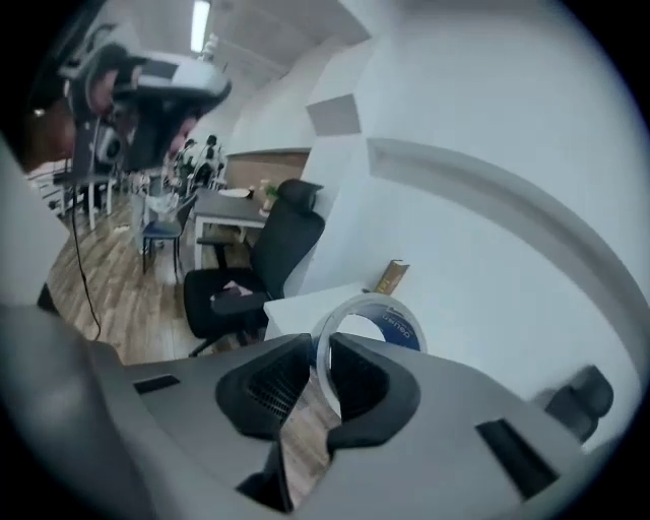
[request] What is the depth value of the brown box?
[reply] 62.5 cm
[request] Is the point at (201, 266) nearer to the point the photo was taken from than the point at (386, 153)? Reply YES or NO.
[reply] NO
